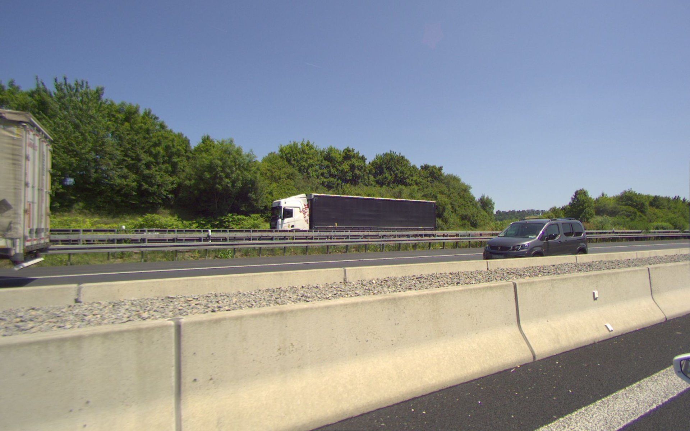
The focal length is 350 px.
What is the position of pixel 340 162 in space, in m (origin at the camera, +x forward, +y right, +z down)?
(53.63, -1.04, -8.03)

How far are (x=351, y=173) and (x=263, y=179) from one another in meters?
16.0

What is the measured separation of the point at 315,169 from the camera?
50.8 m

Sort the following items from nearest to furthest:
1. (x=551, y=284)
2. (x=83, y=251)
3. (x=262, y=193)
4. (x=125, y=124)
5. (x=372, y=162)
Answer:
(x=551, y=284) < (x=83, y=251) < (x=125, y=124) < (x=262, y=193) < (x=372, y=162)

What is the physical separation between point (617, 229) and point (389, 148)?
108ft

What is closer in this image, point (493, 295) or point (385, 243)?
point (493, 295)

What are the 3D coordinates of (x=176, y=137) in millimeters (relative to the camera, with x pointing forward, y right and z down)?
(39128, -18966, -8602)

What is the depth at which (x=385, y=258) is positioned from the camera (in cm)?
1600

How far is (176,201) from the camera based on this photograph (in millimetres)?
38650

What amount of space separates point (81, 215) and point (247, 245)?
1155 centimetres

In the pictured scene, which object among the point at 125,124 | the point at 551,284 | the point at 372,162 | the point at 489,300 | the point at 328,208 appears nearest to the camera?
the point at 489,300

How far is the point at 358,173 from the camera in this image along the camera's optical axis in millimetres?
52899

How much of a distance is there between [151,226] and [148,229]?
0.63 ft

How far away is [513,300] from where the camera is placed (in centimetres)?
405

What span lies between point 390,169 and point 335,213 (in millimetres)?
30710

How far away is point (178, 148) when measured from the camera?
38.0 metres

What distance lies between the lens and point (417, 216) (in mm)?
34444

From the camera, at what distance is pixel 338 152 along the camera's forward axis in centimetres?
5368

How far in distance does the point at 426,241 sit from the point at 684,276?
18.0 metres

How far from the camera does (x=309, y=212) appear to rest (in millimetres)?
28936

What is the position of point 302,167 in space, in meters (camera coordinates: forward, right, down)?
(49.05, -6.32, -6.67)

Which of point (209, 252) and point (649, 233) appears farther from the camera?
point (649, 233)

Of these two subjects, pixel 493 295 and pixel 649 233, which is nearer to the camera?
pixel 493 295
